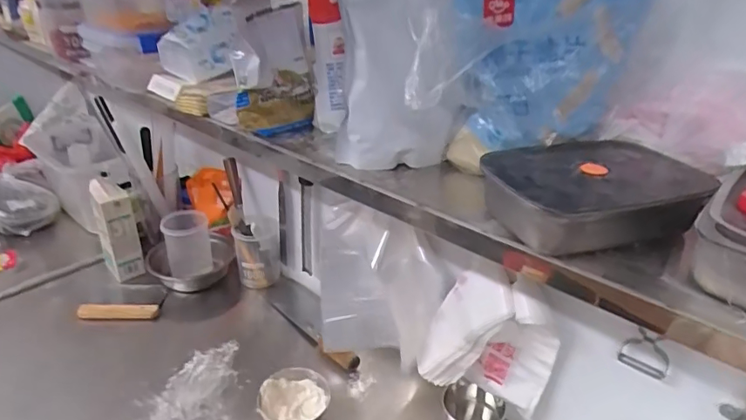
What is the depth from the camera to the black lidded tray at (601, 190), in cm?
46.9
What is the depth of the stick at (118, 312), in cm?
103.8
